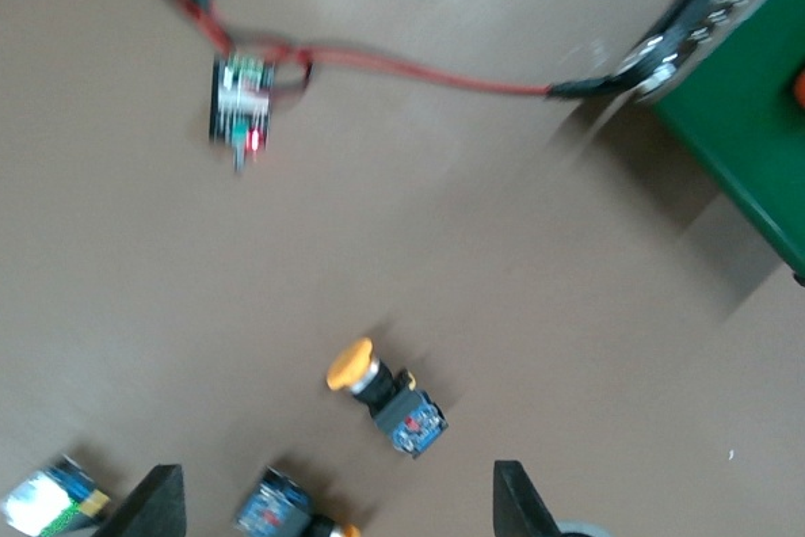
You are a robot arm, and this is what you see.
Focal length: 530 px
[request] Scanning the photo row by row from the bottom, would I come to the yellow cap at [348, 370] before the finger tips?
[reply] no
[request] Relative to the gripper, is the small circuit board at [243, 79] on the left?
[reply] yes
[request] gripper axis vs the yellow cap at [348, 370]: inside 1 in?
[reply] yes
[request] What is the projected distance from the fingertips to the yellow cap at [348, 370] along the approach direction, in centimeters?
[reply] 16.2 cm
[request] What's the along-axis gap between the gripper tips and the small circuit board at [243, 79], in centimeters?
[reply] 17.0 cm
